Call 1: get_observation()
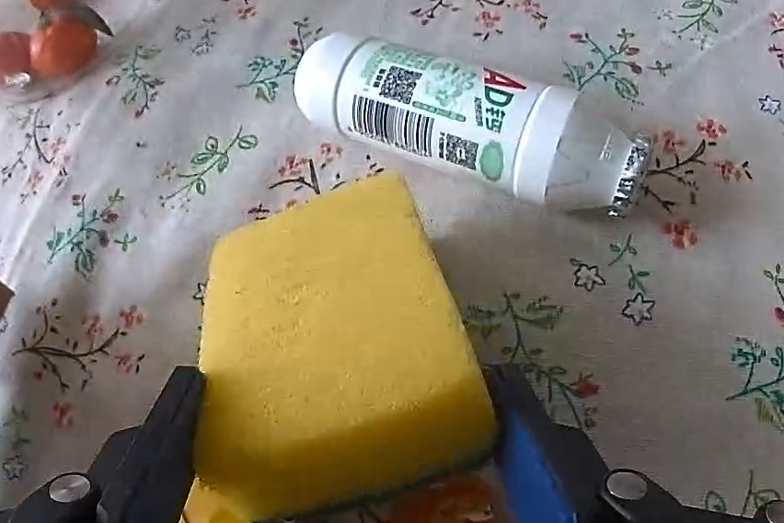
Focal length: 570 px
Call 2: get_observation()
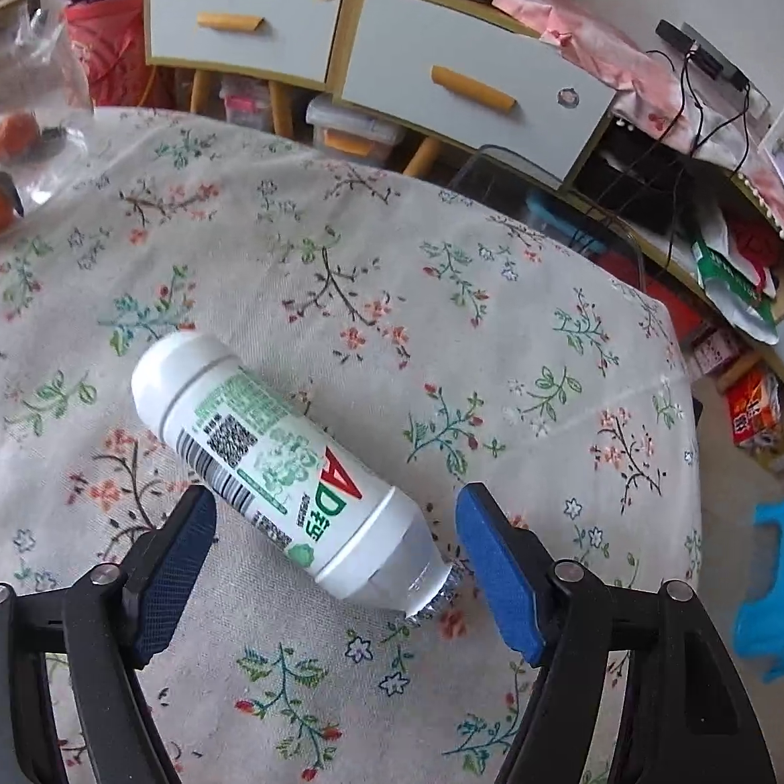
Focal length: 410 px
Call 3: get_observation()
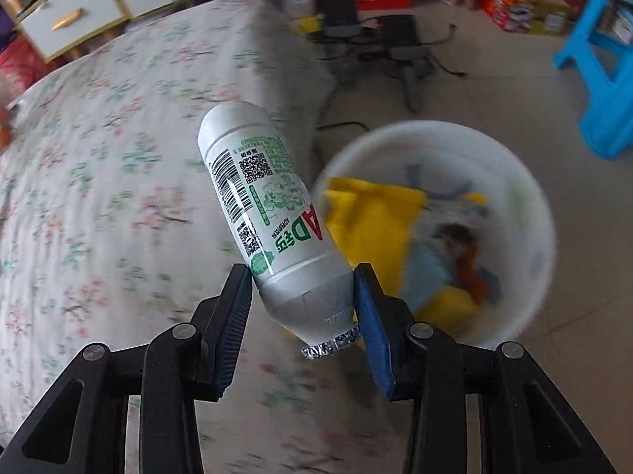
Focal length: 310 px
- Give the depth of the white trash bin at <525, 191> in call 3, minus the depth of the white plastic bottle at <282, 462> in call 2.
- 3.8 in
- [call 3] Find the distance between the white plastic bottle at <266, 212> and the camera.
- 4.5 in
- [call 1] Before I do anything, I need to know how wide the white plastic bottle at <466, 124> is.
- 1.3 in
